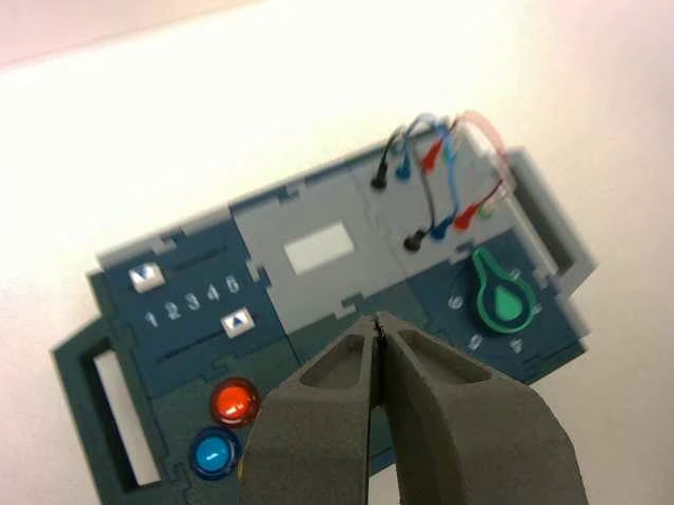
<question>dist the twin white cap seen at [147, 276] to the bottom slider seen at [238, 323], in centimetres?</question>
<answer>7.2</answer>
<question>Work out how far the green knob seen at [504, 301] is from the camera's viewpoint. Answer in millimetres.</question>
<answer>326</answer>
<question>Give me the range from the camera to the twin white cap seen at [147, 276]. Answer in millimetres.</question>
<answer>324</answer>
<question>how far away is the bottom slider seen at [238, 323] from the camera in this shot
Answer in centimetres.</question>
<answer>32.2</answer>
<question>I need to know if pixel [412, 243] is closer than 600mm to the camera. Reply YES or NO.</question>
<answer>YES</answer>
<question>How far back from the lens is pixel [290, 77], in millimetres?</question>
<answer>500</answer>
